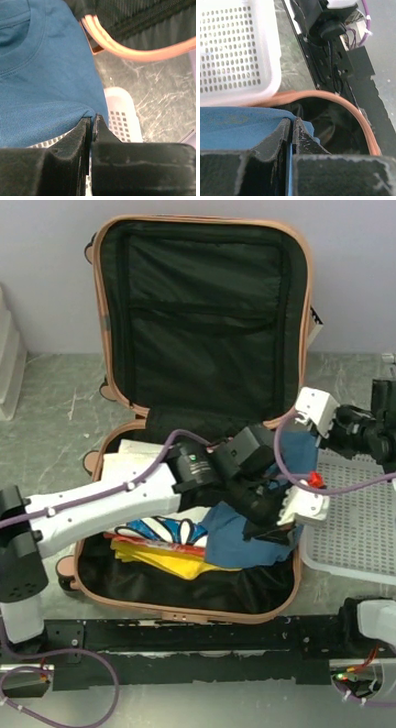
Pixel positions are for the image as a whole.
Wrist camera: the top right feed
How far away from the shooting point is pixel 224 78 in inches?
14.26

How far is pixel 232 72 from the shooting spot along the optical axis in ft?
1.176

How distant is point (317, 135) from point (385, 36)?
257 millimetres

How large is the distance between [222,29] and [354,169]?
0.403 metres

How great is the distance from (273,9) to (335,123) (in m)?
0.218

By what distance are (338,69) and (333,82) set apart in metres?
0.028

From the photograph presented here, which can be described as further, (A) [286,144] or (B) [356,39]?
(B) [356,39]

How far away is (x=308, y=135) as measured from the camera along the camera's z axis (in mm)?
101

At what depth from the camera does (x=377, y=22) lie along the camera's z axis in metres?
0.381

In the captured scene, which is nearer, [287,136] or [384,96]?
[287,136]

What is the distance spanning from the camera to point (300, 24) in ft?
1.205

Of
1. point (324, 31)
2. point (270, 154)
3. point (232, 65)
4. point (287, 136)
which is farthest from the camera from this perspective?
point (232, 65)

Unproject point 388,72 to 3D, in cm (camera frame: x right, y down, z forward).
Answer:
(19.1, -5.3, 36.8)

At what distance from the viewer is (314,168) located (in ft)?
0.105

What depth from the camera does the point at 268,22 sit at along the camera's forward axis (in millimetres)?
266

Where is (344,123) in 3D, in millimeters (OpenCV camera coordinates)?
(82, 45, 307)

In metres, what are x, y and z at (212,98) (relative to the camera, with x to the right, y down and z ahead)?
(-0.169, 0.001, 0.351)

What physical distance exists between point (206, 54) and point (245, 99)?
0.177m

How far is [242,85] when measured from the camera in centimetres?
35.6

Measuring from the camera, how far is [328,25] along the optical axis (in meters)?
0.250

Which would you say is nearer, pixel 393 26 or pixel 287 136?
pixel 287 136

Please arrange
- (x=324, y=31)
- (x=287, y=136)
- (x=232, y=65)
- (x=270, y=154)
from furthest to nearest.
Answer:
(x=232, y=65) → (x=324, y=31) → (x=287, y=136) → (x=270, y=154)

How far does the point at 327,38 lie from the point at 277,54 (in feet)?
0.263
